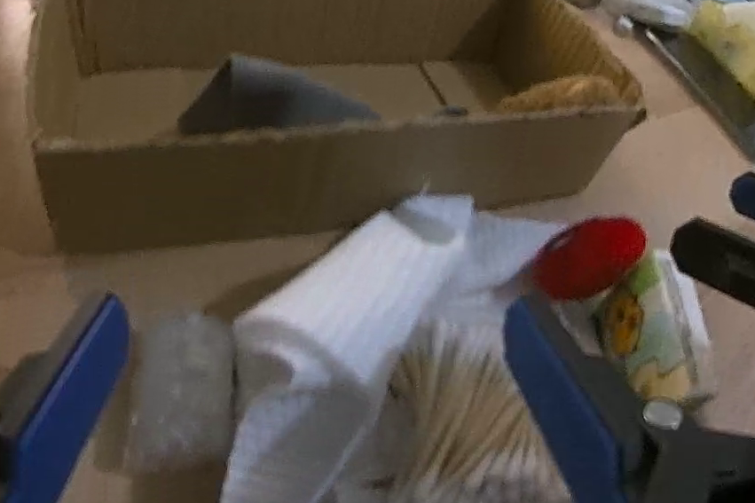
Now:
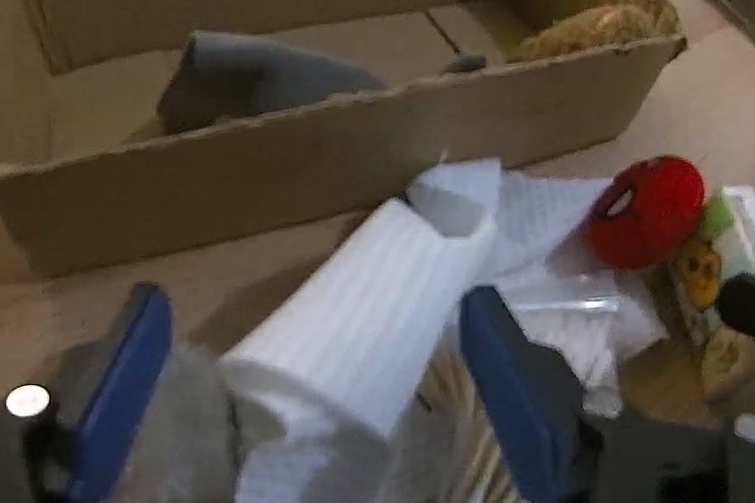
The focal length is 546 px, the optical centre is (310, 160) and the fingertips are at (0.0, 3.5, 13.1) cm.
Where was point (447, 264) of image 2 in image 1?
[425, 265]
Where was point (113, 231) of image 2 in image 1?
[136, 216]
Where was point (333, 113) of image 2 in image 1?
[341, 137]
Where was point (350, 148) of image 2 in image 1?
[348, 171]
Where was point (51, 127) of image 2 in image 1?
[75, 123]
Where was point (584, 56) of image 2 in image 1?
[553, 115]
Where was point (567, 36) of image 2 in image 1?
[541, 99]
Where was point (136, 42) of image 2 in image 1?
[161, 57]
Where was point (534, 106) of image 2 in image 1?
[506, 154]
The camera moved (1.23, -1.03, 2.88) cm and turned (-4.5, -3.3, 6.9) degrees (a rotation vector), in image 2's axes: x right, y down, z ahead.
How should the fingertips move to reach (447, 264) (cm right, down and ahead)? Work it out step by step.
Same point in image 1: (425, 265)
Lens distortion: small
Without the rotation = (425, 265) rotated by (4.5, 3.3, -6.9) degrees = (466, 206)
Disparity in y = 206 - 264 = -58 px
Pixels from centre = 206 - 160 = 46 px
Depth = (focal length * move down - pixels from centre * move ahead) / disparity = (546 * (-1.03) - 46 * 2.88) / (-58) = (-562.38 - 132.48) / (-58) = -694.86 / (-58) = 12.0 cm
Right of the camera = (x - centre x) * depth / focal length = (447 - 310) * 12.0 / 546 = 3.0 cm
Down from the camera = (y - centre y) * depth / focal length = (264 - 160) * 12.0 / 546 = 2.3 cm
Offset = (right, down, depth) - fingertips = (3.0, 2.3, 12.0) - (0.0, 3.5, 13.1) = (3.0, -1.2, -1.1) cm
Between the fingers? maybe
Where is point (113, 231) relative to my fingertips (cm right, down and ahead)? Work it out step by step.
Same point in image 1: (136, 216)
Lens distortion: small
Without the rotation = (136, 216) rotated by (4.5, 3.3, -6.9) degrees = (176, 191)
Disparity in x = 176 - 113 = 63 px
Pixels from centre = 176 - 310 = -134 px
Depth = (focal length * move right - pixels from centre * move ahead) / disparity = (546 * 1.23 - (-134) * 2.88) / 63 = (671.58 - (-385.92)) / 63 = 1057.5 / 63 = 16.8 cm
Right of the camera ≈ -6.4 cm
Down from the camera ≈ 2.3 cm
Offset = (right, down, depth) - fingertips = (-6.4, 2.3, 16.8) - (0.0, 3.5, 13.1) = (-6.4, -1.2, 3.7) cm
Between the fingers? no
